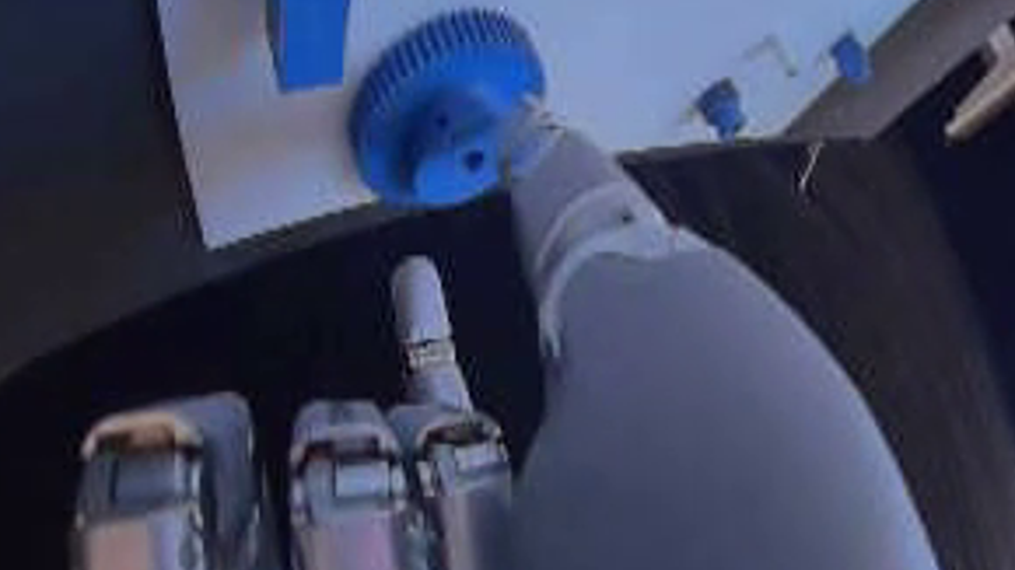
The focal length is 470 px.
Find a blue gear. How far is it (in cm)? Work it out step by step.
Pixel: (442, 99)
Edges: (389, 202), (492, 11)
Apparent span = sqrt((492 - 389)**2 + (202 - 11)**2) = 217 px
True span ~ 5.3 cm
Distance from the camera = focal length * true span / apparent span = 470 * 5.3 / 217 = 11.5 cm
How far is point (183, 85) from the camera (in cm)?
7.9
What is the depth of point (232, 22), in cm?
7.6
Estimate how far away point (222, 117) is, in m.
0.093
